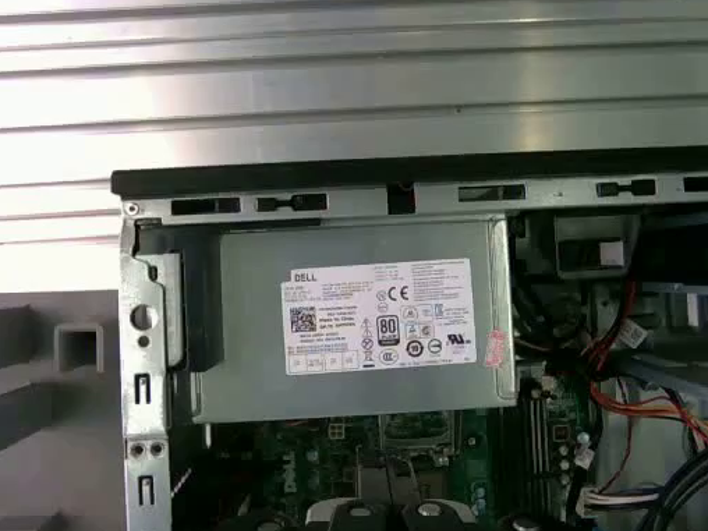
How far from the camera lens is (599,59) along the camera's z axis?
0.386m

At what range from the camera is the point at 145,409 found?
0.205 meters

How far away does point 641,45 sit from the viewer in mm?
386

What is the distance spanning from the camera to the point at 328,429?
35.7cm

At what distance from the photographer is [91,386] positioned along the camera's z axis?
0.370m

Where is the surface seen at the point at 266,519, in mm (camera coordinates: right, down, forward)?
(-17, 49, 106)

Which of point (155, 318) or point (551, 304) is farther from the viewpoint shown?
point (551, 304)

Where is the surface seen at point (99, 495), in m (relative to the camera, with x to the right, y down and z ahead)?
(-0.170, 0.154, 0.368)

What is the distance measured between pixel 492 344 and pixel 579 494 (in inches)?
7.17

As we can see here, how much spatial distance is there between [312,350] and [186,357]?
1.92 inches

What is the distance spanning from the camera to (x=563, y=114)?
386 millimetres

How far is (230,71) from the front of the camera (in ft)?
1.246

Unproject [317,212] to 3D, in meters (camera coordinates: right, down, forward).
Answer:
(-0.014, -0.020, 0.213)

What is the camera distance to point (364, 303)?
0.730 feet

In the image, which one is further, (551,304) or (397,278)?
(551,304)

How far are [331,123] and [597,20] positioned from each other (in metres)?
0.204

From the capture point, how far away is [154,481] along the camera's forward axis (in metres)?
0.205

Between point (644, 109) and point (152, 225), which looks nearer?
point (152, 225)

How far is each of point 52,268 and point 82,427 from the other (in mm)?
110

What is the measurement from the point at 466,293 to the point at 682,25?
0.309 metres

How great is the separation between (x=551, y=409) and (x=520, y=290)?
8.1cm
